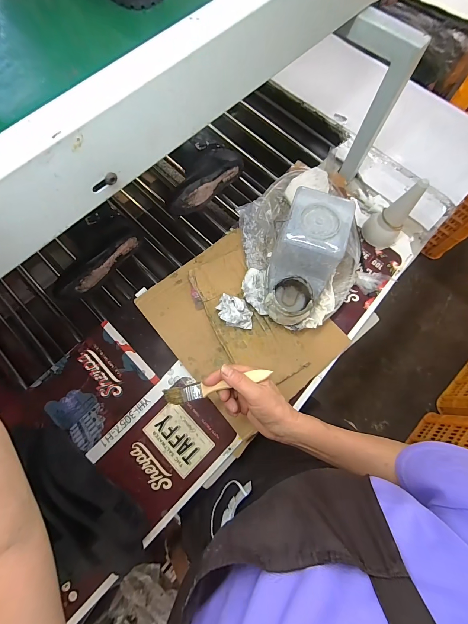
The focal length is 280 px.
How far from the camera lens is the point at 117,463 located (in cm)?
46.4

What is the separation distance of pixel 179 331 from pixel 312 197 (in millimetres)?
320

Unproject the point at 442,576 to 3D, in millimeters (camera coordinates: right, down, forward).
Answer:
(127, 161, 170)

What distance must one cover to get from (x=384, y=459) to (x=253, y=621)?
234 millimetres

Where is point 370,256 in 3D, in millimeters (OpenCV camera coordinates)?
(281, -114, 571)

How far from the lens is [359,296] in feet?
1.786

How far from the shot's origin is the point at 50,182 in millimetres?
247

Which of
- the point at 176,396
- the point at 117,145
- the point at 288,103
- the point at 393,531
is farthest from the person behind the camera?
the point at 288,103

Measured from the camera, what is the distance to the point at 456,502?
8.85 inches

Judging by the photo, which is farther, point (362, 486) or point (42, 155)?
point (362, 486)

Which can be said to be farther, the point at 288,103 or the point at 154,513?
the point at 288,103

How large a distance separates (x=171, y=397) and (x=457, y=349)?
1499 millimetres

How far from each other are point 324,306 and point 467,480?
0.997 feet

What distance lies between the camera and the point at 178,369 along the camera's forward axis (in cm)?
49.9

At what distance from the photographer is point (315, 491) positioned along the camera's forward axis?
0.888 feet

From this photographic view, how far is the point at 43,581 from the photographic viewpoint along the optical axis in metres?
0.210

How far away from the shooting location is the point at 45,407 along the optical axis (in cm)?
49.5

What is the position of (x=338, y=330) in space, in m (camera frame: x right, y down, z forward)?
(0.195, 0.034, 0.518)

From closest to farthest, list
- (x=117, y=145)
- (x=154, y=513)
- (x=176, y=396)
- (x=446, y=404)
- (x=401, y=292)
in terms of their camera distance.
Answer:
(x=117, y=145)
(x=176, y=396)
(x=154, y=513)
(x=446, y=404)
(x=401, y=292)

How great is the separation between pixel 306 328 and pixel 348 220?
0.625 feet

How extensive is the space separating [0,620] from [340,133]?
0.913m

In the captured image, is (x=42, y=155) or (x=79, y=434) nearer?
(x=42, y=155)

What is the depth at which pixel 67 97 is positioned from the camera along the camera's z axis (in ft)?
0.776
